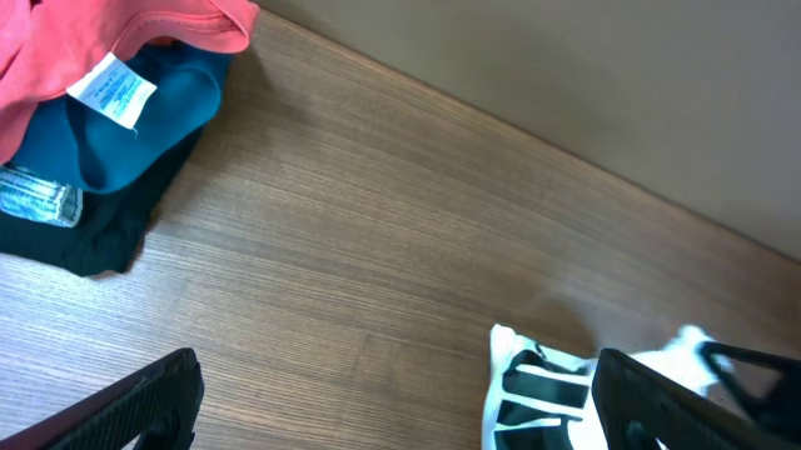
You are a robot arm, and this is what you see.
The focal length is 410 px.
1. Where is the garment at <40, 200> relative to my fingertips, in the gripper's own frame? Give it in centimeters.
24.3 cm left; 3.2 cm down; 17.9 cm forward
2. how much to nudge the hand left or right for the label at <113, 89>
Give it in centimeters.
17.8 cm left
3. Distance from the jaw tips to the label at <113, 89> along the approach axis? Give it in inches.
about 7.4 in
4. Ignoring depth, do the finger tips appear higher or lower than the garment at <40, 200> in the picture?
lower
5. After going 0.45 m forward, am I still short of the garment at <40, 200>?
no
